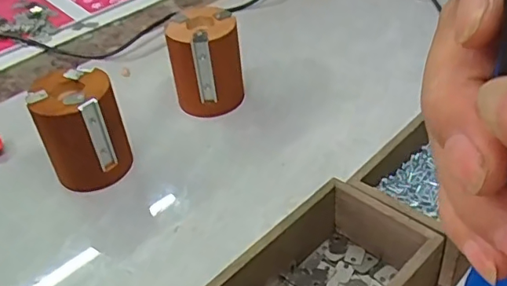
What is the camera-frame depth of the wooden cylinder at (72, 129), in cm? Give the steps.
Opposite edges: (58, 69), (96, 190)
True size across the view ≈ 12.7 cm
Apparent size = sqrt((96 - 58)^2 + (190 - 69)^2) = 127 px
Focal length ≈ 540 px
Depth = focal length * true size / apparent size = 540 * 12.7 / 127 = 54.0 cm
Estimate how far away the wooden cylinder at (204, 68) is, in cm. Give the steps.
Opposite edges: (198, 6), (210, 116)
True size across the view ≈ 12.6 cm
Apparent size = sqrt((210 - 198)^2 + (116 - 6)^2) = 111 px
Depth = focal length * true size / apparent size = 540 * 12.6 / 111 = 61.3 cm
